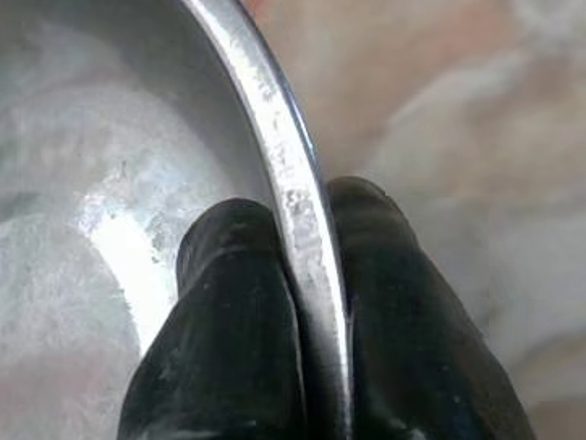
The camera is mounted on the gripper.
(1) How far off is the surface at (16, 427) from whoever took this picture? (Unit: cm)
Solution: roughly 12.8 cm
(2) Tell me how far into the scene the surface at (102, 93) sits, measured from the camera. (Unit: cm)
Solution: roughly 13.5 cm
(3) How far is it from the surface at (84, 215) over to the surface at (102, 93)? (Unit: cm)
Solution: roughly 2.6 cm
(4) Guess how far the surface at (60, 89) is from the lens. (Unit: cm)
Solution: roughly 14.2 cm
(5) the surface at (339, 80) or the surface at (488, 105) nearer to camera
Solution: the surface at (488, 105)
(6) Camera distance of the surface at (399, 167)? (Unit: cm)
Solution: roughly 15.5 cm
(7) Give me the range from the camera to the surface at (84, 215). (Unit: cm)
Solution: roughly 13.7 cm
